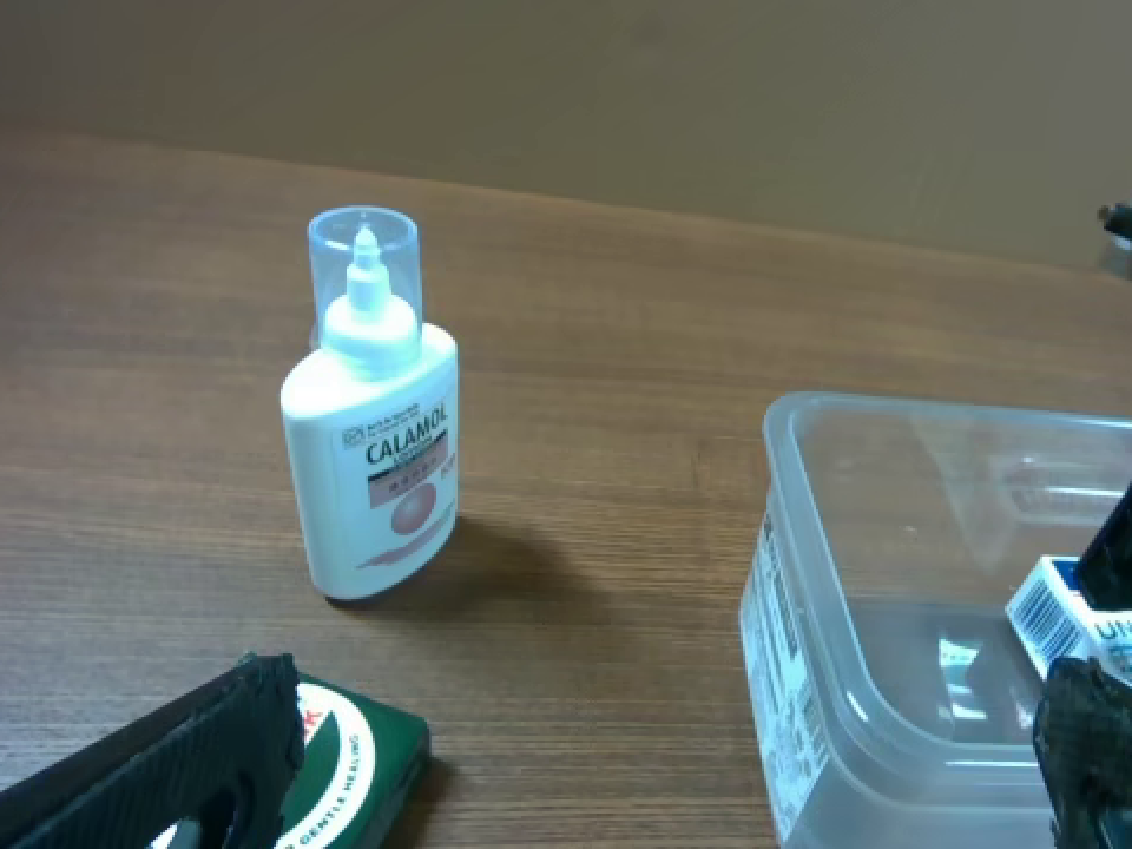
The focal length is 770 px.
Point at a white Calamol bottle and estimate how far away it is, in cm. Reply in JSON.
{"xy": [371, 390], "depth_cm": 22.9}
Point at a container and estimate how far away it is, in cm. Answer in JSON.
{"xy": [925, 496], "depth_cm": 28.0}
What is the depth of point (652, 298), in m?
0.488
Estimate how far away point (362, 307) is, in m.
0.221
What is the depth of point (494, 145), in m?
0.557
